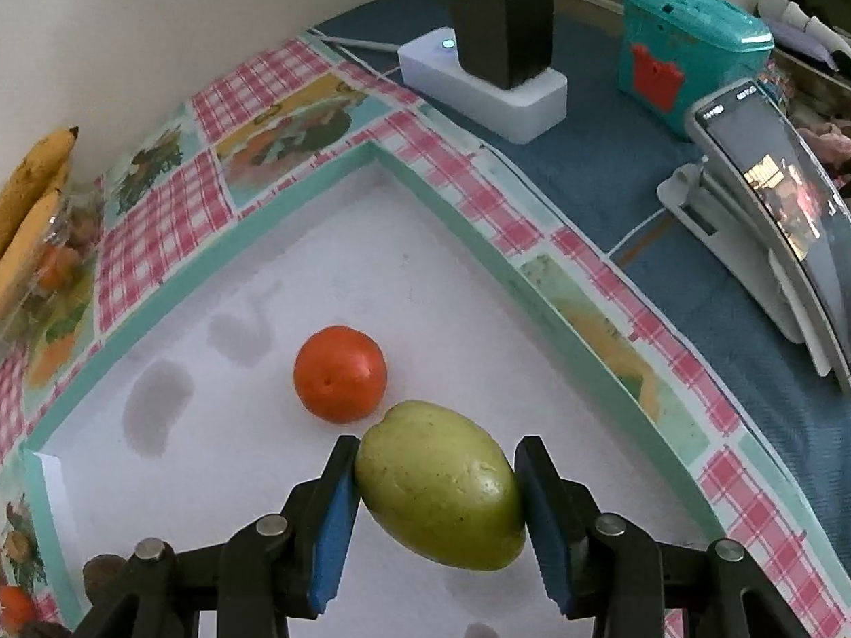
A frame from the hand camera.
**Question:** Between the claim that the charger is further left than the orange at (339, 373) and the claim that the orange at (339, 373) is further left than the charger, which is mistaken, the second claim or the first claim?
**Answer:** The first claim

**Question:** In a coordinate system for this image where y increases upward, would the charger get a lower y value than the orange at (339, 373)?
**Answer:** No

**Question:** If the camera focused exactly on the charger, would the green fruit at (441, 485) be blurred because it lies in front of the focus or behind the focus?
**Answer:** In front of the focus

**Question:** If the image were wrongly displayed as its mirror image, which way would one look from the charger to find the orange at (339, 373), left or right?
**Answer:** Right

